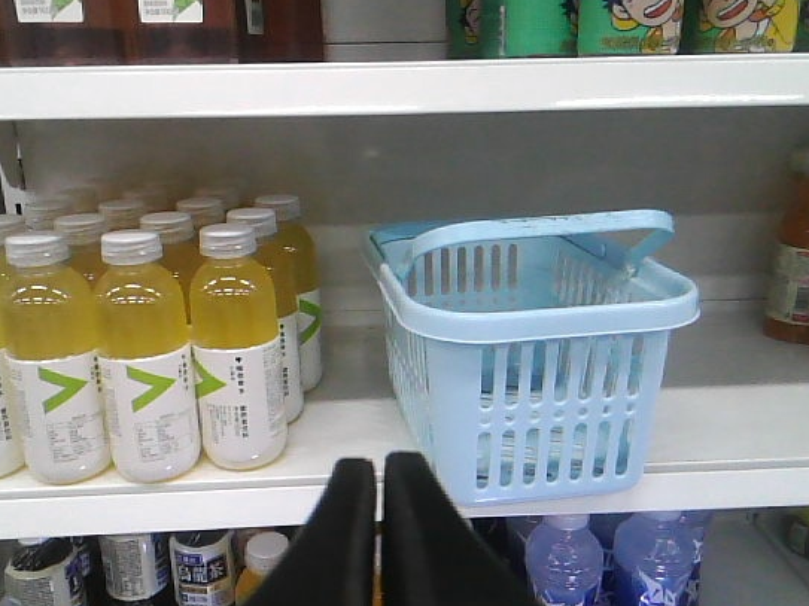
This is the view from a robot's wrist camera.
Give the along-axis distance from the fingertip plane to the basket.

Approx. 32.3 centimetres.

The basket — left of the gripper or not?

Nope.

